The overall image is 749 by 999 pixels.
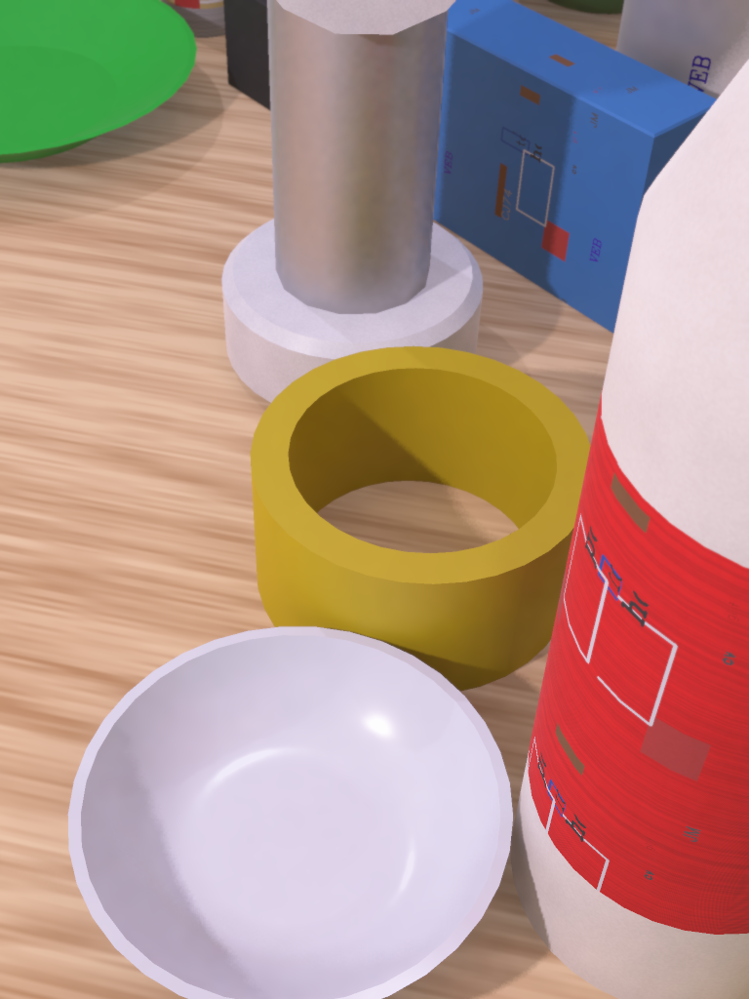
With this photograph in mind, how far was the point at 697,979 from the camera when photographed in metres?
0.287

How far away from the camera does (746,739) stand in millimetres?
222

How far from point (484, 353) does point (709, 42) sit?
13.5 centimetres

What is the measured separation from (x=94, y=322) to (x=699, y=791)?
0.315m

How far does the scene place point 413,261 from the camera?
1.387 feet

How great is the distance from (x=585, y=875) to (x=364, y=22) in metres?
0.226

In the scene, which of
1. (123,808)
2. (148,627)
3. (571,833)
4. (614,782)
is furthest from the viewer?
(148,627)

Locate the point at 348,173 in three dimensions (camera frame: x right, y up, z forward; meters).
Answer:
(-0.008, 0.099, 0.389)

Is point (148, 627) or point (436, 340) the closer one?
point (148, 627)

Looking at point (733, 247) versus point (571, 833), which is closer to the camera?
point (733, 247)

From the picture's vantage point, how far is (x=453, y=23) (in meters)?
0.475

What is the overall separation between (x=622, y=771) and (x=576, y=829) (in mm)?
31

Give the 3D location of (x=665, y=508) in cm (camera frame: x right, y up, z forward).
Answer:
(4.6, -0.1, 20.2)

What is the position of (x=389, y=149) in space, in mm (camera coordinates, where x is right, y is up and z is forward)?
(5, 106, 386)

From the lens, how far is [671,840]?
0.250 metres

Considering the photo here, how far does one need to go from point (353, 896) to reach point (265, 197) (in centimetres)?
32.2

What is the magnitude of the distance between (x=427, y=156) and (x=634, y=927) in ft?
0.781

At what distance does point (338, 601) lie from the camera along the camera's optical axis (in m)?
0.340

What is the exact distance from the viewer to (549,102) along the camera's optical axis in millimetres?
450

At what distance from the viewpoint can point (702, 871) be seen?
254mm

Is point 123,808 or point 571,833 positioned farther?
point 123,808

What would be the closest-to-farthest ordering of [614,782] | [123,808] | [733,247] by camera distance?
[733,247], [614,782], [123,808]

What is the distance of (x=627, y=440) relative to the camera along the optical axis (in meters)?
0.206
